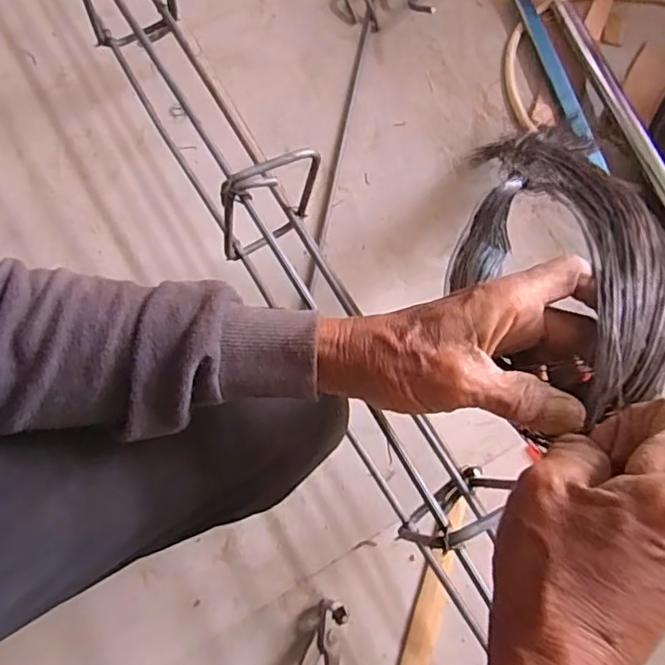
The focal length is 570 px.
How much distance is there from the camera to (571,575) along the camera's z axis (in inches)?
8.79

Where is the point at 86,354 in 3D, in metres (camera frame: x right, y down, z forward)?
(-0.126, 0.009, 0.296)

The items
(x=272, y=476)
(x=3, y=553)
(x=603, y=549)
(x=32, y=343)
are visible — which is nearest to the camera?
(x=603, y=549)

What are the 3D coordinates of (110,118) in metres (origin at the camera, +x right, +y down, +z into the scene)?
(-0.256, -0.249, 0.630)

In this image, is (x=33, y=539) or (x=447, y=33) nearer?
(x=33, y=539)

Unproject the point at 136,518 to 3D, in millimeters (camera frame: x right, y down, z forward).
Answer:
(-114, 105, 347)

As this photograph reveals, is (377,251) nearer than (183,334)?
No

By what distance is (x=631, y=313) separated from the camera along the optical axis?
28.6cm

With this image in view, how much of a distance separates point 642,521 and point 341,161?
20.10 inches

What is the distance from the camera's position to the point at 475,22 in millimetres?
678

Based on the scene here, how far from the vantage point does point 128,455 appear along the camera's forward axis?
0.35 m

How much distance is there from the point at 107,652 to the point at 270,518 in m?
0.18

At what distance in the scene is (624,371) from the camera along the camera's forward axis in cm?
28.0

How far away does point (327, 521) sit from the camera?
58.3cm

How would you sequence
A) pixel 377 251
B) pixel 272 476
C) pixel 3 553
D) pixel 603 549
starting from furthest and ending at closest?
pixel 377 251, pixel 272 476, pixel 3 553, pixel 603 549

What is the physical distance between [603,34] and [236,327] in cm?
65.4

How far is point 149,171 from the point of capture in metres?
0.62

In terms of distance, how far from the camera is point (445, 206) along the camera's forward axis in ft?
2.10

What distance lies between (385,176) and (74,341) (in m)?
0.44

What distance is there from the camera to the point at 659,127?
2.150 ft

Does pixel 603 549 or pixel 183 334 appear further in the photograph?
pixel 183 334

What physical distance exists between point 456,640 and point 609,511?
1.342 ft

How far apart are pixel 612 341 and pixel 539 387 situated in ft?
0.14
